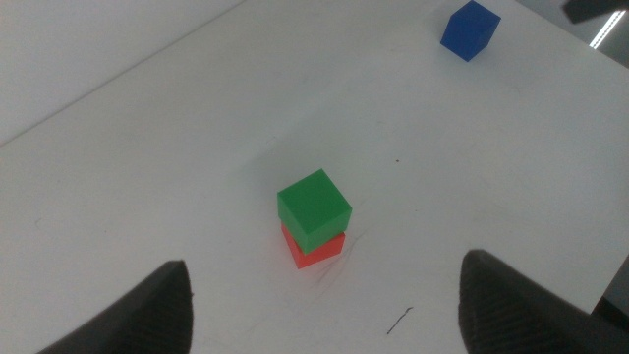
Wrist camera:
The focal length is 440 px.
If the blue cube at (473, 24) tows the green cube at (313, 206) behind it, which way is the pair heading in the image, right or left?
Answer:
Right
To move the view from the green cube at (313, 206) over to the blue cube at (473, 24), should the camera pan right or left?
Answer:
Right
